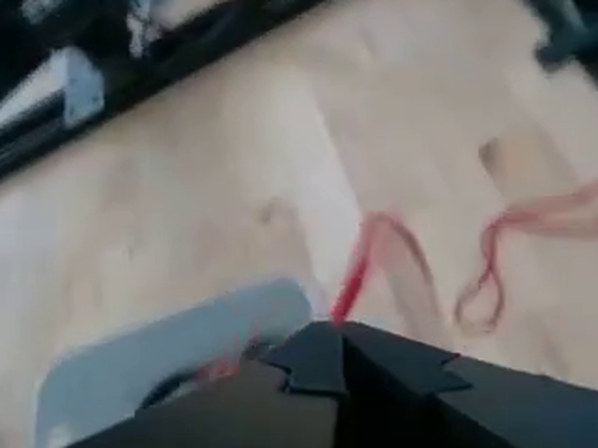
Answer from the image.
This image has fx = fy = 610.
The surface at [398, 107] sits 19.5 inches from the camera.
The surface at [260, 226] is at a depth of 19.2 inches.
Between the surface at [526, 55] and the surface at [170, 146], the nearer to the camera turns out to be the surface at [526, 55].
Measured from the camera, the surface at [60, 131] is 25.5 inches away.
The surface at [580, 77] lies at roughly 17.4 inches from the camera.
